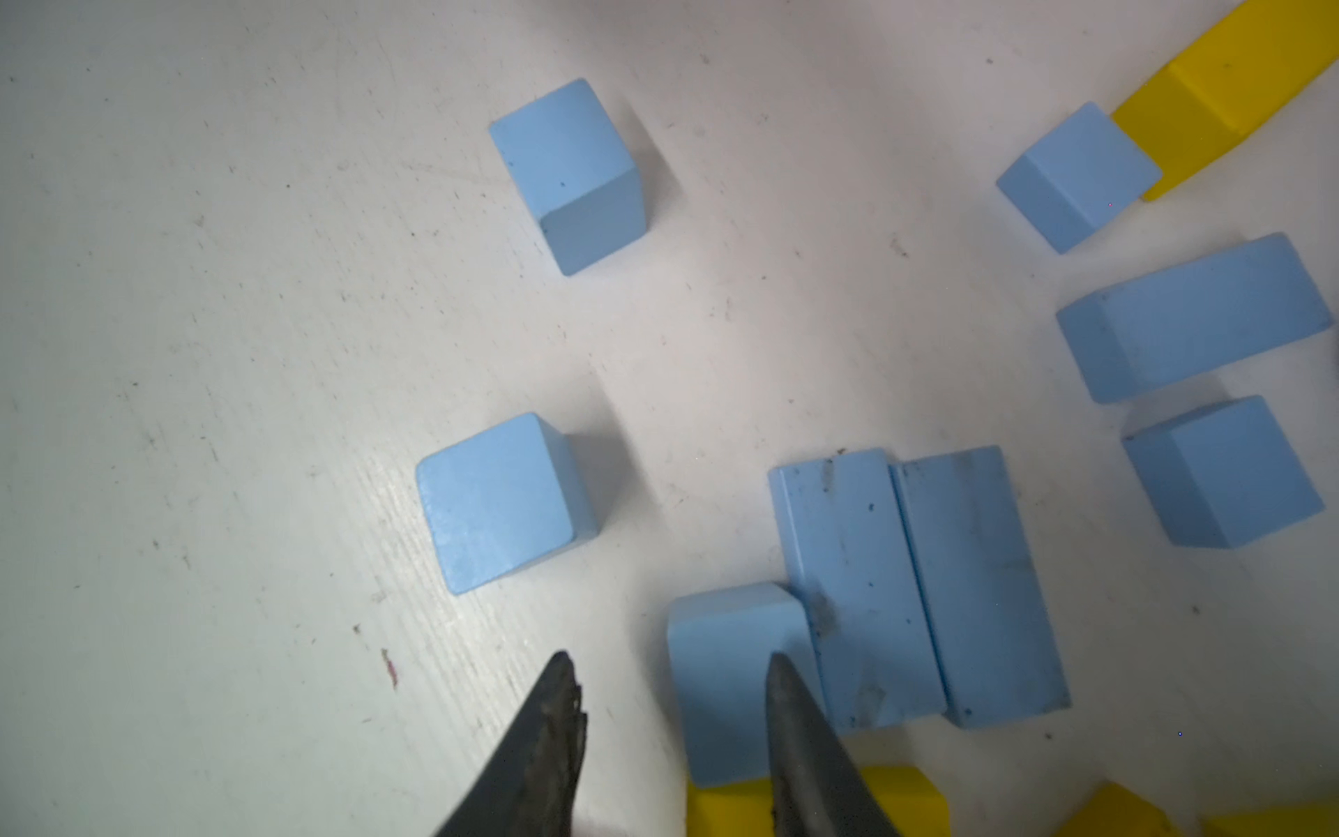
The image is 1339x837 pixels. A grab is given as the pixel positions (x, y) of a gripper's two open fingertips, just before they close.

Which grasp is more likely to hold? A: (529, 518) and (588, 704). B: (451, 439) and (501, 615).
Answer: B

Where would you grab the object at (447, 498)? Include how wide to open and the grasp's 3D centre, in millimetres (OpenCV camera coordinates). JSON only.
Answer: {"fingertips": [[478, 409], [550, 615]], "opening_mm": 56, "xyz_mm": [-44, 24, 128]}

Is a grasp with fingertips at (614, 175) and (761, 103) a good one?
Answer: No

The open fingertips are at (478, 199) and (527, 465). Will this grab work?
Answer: No

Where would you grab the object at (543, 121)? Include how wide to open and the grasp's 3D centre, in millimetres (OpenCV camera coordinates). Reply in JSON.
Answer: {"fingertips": [[501, 246], [652, 162]], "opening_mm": 53, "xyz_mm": [-30, -61, 145]}

